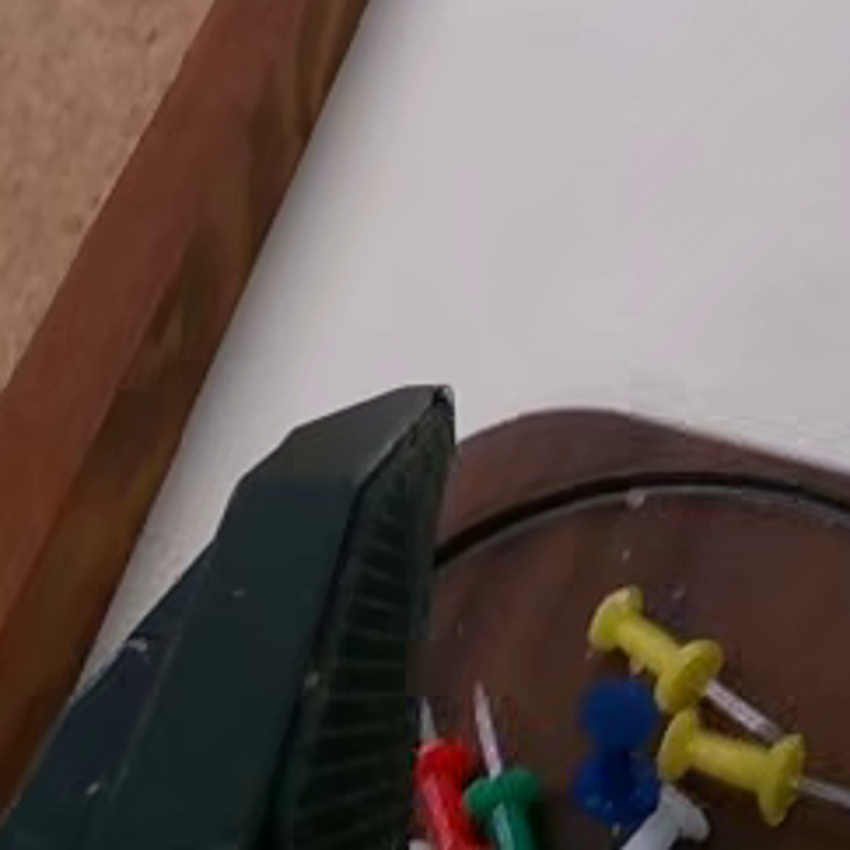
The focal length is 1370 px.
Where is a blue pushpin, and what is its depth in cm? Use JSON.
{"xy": [617, 785], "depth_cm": 14.0}
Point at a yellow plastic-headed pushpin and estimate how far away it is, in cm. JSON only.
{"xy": [736, 760], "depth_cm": 13.8}
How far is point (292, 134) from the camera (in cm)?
22.9
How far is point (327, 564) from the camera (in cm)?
7.2
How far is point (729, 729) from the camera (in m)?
0.14
